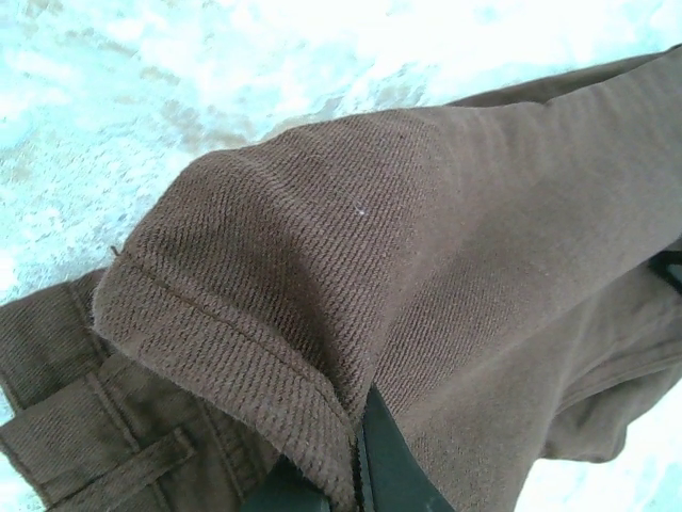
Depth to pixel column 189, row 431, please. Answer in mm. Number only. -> 173
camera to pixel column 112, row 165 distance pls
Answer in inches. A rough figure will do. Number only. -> 7
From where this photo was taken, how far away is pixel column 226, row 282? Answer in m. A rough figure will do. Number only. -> 0.09
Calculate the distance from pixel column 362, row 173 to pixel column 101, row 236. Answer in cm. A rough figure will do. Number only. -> 12
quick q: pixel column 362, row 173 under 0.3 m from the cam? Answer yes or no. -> yes
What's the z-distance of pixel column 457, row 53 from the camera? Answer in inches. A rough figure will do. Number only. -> 10
